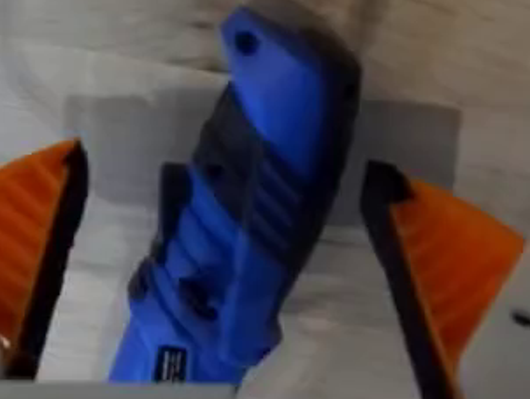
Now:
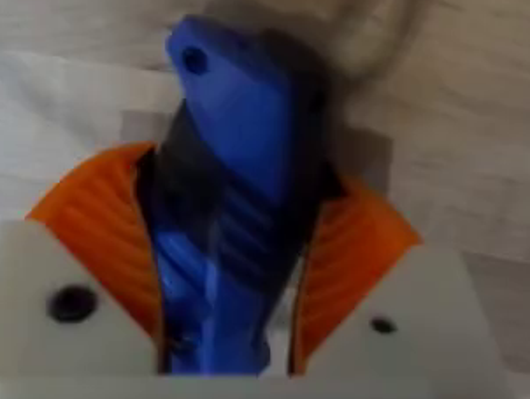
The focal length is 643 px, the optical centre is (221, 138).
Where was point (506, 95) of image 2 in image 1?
[492, 91]
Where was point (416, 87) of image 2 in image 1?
[413, 82]
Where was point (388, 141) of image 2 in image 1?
[387, 132]
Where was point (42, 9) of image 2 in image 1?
[78, 7]
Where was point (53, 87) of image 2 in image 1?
[83, 78]
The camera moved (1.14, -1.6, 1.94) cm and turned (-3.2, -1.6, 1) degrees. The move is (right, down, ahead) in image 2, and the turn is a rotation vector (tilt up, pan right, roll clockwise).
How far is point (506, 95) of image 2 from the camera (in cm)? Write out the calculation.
Match in image 1: (492, 91)
Lens distortion: small
Corrected for the turn = (492, 91) rotated by (3.2, 1.6, -1) degrees = (514, 49)
Shift in y = 49 - 95 = -46 px
Pixels from centre = 49 - 138 = -89 px
Depth = (focal length · move down - pixels from centre · move ahead) / shift = (643 · (-1.6) - (-89) · 1.94) / (-46) = (-1028.8 - (-172.66)) / (-46) = -856.14 / (-46) = 18.6 cm
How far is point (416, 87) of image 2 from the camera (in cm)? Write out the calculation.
Match in image 1: (413, 82)
Lens distortion: small
Corrected for the turn = (413, 82) rotated by (3.2, 1.6, -1) degrees = (433, 41)
Shift in y = 41 - 87 = -46 px
Pixels from centre = 41 - 138 = -97 px
Depth = (focal length · move down - pixels from centre · move ahead) / shift = (643 · (-1.6) - (-97) · 1.94) / (-46) = (-1028.8 - (-188.18)) / (-46) = -840.62 / (-46) = 18.3 cm
